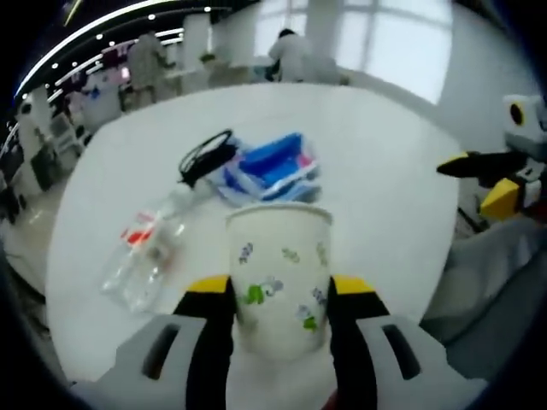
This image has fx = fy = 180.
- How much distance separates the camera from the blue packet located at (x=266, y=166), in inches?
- Roughly 10.8 inches
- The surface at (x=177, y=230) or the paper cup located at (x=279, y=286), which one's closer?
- The paper cup located at (x=279, y=286)
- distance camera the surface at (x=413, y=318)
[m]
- Roughly 0.146 metres
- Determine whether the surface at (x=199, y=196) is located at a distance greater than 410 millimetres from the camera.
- No
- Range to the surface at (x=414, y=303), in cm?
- Roughly 16.0 centimetres
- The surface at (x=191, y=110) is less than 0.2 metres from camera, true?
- No
